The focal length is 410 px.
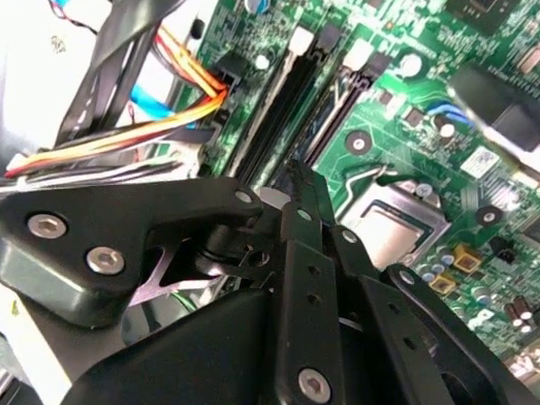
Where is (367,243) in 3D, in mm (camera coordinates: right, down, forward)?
(49, 21, 207)

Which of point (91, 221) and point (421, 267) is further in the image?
point (421, 267)

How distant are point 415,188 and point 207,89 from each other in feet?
0.347

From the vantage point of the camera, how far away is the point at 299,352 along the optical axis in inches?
2.73

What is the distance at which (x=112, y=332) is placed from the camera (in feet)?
0.248

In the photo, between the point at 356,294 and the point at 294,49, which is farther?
the point at 294,49

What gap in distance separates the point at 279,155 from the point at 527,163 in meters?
0.106

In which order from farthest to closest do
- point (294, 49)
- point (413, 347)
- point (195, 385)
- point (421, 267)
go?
point (421, 267) > point (294, 49) > point (413, 347) > point (195, 385)

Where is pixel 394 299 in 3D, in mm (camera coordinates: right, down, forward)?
(31, 24, 100)

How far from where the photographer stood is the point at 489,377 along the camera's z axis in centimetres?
9.3

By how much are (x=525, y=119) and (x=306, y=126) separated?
9.3 centimetres

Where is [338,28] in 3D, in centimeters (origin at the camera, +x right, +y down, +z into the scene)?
(2.4, -6.2, 14.8)

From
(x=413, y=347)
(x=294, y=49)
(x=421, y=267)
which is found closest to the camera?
(x=413, y=347)

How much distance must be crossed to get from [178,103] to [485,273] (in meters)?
0.179

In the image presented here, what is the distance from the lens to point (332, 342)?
76mm

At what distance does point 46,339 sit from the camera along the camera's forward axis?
2.68 inches

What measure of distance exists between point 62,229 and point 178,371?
35mm

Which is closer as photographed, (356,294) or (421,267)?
(356,294)

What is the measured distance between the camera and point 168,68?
5.38 inches

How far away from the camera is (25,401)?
0.802ft

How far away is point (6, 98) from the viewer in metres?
0.214

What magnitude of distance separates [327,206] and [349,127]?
0.170ft

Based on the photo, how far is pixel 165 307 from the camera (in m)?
0.275
